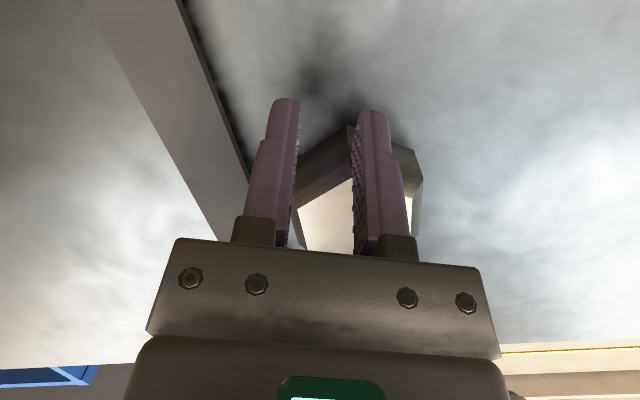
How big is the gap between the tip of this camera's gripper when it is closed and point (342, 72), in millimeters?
22

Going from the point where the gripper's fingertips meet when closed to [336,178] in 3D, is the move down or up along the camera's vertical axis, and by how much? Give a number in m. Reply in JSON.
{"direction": "down", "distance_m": 0.022}

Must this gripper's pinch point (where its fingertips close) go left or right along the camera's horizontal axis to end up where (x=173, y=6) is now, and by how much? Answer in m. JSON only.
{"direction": "left", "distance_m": 0.052}

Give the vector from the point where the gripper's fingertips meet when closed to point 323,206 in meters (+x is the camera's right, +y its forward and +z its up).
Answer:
(-0.002, 0.013, -0.033)

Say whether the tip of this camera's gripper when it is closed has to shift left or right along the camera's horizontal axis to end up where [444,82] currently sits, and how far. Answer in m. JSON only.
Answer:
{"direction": "right", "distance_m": 0.047}

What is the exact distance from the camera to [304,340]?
0.061m

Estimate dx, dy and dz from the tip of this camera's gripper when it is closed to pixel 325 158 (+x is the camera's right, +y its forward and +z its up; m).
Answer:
(-0.001, 0.013, -0.013)

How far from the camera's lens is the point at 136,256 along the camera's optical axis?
214 millimetres

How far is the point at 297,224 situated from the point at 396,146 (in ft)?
0.191

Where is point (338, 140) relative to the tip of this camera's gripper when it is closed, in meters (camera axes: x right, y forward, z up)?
(0.005, 0.016, -0.005)

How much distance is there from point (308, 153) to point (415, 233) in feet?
0.208

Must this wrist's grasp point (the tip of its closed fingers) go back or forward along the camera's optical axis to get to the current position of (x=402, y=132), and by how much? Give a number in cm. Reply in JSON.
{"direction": "forward", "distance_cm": 2.2}

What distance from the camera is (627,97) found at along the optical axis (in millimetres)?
136

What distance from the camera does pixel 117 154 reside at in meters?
0.161

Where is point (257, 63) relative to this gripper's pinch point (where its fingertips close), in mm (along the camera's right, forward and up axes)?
(-28, 3, 24)

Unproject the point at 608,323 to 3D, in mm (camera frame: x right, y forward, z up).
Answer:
(226, 257, -97)

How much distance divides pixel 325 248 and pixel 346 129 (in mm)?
57

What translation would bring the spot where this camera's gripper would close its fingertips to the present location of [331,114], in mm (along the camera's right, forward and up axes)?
(2, 17, 7)

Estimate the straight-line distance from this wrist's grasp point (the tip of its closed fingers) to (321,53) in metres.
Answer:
0.026

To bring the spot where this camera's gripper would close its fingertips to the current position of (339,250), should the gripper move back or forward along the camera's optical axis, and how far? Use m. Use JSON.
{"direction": "forward", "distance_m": 0.032}
